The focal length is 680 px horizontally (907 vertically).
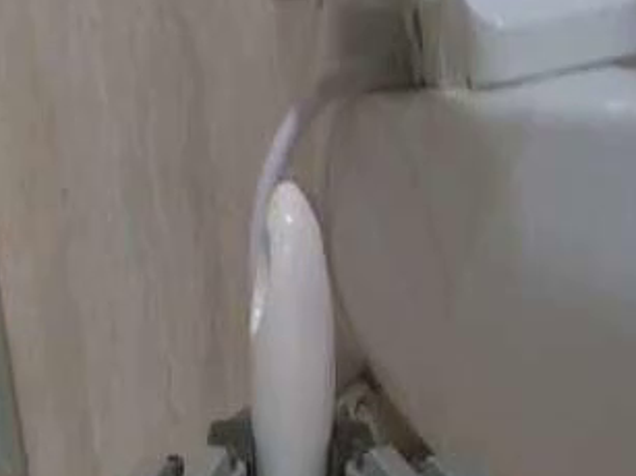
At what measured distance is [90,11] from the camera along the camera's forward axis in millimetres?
632

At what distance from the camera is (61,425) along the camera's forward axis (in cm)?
65.4

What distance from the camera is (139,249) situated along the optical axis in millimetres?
653

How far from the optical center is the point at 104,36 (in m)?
0.64

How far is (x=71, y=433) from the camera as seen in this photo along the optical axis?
655mm

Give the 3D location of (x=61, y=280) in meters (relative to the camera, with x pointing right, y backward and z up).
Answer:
(-0.253, -0.644, -0.032)

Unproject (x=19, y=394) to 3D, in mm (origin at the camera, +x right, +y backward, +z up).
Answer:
(-295, -645, -116)

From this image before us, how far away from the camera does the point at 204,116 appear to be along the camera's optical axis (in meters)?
0.66

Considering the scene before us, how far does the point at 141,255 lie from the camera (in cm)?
65.4

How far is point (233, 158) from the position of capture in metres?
0.66

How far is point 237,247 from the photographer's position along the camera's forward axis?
2.211 feet

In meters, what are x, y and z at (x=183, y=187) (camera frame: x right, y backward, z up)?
(-0.134, -0.657, 0.037)
